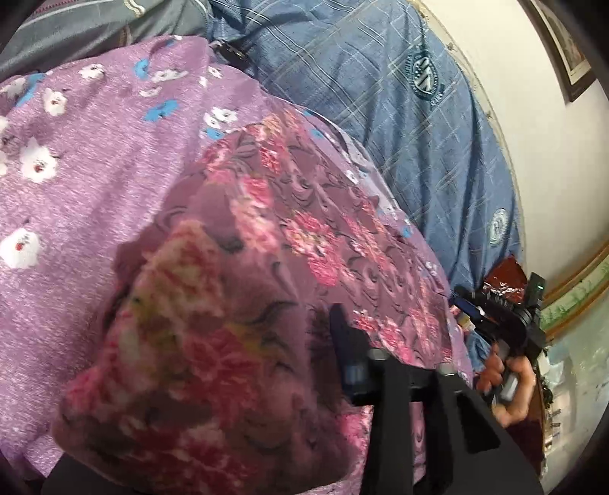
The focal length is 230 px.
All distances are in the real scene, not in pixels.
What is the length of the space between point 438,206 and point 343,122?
31.2 cm

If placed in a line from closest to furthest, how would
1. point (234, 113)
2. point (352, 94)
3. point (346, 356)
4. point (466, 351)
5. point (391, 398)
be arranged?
point (391, 398), point (346, 356), point (234, 113), point (352, 94), point (466, 351)

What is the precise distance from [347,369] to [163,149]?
0.133 metres

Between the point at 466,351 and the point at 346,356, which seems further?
the point at 466,351

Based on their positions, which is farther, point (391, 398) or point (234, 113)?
point (234, 113)

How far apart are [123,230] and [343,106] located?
42.3 cm

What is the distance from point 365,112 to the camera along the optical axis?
0.379 m

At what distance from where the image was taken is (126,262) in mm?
73

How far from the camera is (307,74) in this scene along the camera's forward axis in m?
0.336

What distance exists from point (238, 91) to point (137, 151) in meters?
0.195

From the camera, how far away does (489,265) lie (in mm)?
617

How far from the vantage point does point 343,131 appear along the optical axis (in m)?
0.391

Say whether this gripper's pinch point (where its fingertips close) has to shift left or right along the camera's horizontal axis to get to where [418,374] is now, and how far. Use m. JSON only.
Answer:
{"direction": "right", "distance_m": 0.050}

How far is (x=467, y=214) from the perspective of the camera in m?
0.501

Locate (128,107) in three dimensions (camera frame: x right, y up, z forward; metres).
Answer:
(-0.103, 0.089, 0.100)

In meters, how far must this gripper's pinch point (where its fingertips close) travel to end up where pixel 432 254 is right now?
0.527

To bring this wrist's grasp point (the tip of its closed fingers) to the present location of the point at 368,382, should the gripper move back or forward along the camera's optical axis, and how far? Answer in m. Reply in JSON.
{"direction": "back", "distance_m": 0.063}

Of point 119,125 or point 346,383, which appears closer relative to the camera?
point 346,383

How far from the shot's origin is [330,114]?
1.241 feet

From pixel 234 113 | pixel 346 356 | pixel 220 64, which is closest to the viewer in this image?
pixel 346 356

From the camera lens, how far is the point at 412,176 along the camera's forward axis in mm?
452

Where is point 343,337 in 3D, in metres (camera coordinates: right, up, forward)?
(0.020, -0.036, 0.090)

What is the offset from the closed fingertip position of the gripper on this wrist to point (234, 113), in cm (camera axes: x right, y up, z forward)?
(-5.8, 16.8, 6.8)

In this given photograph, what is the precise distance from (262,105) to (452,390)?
0.314 m

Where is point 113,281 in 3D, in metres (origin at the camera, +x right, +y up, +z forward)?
(-0.066, -0.012, 0.068)

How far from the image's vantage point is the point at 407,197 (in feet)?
1.563

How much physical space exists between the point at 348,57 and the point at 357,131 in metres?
0.156
